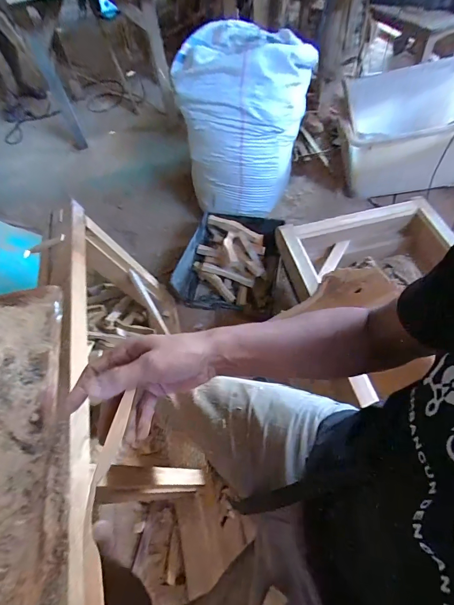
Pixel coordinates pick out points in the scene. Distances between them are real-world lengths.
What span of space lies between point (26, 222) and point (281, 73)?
1.56 meters

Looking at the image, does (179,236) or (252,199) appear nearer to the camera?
(252,199)

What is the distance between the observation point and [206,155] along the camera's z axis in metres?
1.30

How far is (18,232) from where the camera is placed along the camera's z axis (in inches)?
48.58

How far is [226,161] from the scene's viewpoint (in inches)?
50.41

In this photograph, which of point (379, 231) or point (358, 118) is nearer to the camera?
point (379, 231)

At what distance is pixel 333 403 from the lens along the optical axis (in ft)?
1.92

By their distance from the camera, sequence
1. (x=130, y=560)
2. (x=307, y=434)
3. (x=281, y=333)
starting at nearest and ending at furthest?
(x=281, y=333) → (x=307, y=434) → (x=130, y=560)

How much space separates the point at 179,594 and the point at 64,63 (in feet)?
9.48

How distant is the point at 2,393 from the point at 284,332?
363mm

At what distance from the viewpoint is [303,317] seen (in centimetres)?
43.3

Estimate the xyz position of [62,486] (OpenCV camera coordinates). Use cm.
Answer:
(-27.4, 30.7, 54.3)

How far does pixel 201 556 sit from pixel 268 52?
1592 mm

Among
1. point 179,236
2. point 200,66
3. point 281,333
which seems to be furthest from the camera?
point 179,236

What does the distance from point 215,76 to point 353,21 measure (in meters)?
0.69

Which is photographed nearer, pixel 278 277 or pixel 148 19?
pixel 278 277

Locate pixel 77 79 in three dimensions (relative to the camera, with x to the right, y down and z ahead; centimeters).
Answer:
(-102.6, -152.9, 223.3)

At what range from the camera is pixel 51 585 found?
18.65 inches

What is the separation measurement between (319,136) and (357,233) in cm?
88.0

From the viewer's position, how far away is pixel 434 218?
1.23 m

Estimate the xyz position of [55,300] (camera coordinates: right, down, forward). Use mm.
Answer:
(-257, -3, 488)

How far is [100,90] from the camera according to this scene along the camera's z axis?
2271 mm

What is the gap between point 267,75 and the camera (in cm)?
110.8
